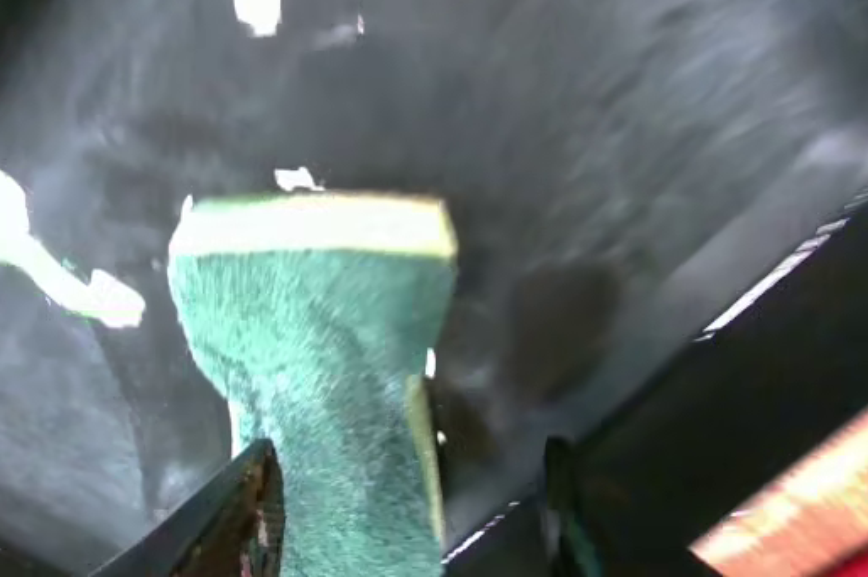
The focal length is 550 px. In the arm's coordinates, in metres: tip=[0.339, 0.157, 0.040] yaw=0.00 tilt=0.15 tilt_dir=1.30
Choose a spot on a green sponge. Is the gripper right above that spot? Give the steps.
Green sponge: at (320, 358)
Where the gripper would land: (403, 364)
Error right in the image ≈ -0.020 m
Error up in the image ≈ 0.003 m
Image right, in the arm's axes = (cos(yaw), sin(yaw)) = (cos(0.00), sin(0.00)) = (1.000, 0.000)
Image up, in the arm's axes = (-sin(yaw), cos(yaw)) = (0.000, 1.000)
Move = error right · image right + error up · image up = -0.020 · (1.000, 0.000) + 0.003 · (0.000, 1.000) = (-0.020, 0.003) m
Goal = tip + move = (0.339, 0.157) + (-0.020, 0.003) = (0.319, 0.160) m
Distance to move = √((-0.020)² + 0.003²) = 0.02022 m
Lined up (within 0.02 m)? 0.02022 ≥ 0.02, so no
